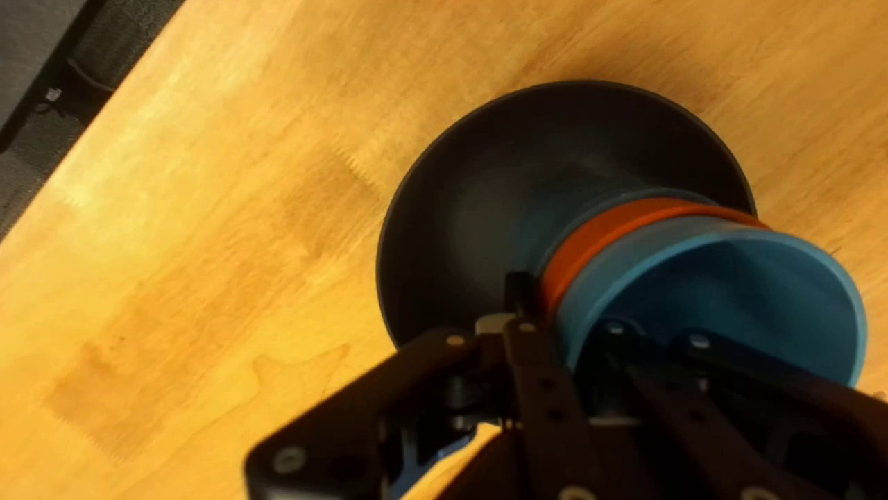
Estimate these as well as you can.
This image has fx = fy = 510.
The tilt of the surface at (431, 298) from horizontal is 39°.
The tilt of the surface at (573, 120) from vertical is 45°.
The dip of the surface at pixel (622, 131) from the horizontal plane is 40°.
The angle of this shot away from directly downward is 20°.
